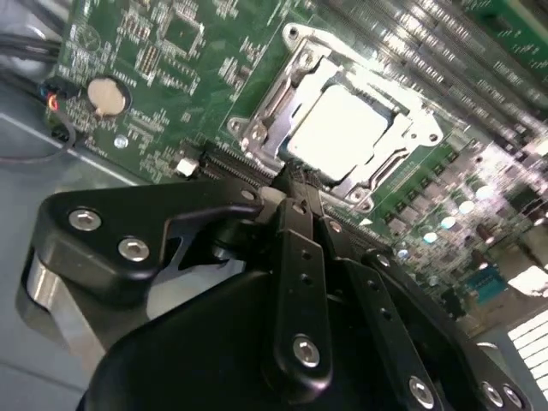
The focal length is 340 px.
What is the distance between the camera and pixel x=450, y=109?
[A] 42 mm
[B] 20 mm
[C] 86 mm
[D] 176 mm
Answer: [D] 176 mm
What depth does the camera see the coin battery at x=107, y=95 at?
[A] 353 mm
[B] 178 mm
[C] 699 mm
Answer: [B] 178 mm
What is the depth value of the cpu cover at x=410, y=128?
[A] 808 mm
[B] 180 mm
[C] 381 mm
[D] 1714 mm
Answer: [B] 180 mm
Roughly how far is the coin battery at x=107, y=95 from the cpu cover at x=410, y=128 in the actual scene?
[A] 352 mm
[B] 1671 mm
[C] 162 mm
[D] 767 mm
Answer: [C] 162 mm
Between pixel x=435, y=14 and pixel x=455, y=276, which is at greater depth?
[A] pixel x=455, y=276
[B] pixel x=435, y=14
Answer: [A] pixel x=455, y=276
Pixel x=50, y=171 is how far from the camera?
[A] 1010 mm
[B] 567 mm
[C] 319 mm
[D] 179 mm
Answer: [D] 179 mm
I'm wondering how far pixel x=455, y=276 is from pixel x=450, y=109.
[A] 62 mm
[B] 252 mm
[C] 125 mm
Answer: [C] 125 mm
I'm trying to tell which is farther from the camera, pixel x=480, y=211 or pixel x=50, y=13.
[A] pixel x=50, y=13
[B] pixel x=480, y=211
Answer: [B] pixel x=480, y=211
